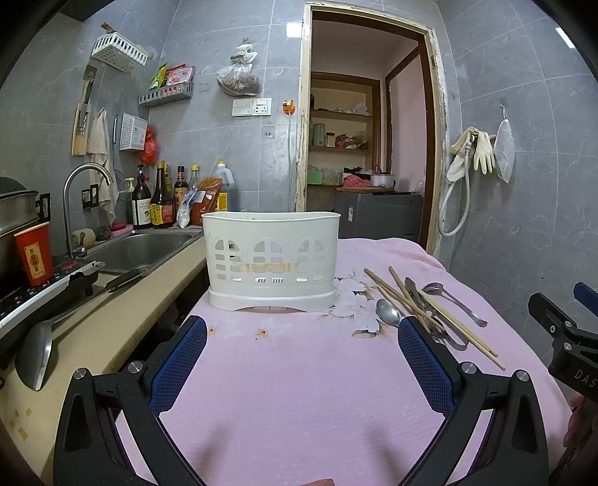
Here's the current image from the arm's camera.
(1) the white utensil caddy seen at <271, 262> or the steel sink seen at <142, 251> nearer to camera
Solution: The white utensil caddy is nearer.
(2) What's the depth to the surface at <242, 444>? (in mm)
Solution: Somewhere near 119mm.
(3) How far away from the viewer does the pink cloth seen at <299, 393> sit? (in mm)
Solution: Depth: 174mm.
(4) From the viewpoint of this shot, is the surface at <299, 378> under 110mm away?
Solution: nope
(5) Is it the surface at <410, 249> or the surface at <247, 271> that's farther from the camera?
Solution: the surface at <410, 249>
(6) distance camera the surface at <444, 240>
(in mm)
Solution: Somewhere near 1026mm.
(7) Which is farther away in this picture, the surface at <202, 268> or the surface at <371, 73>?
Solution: My answer is the surface at <371, 73>.
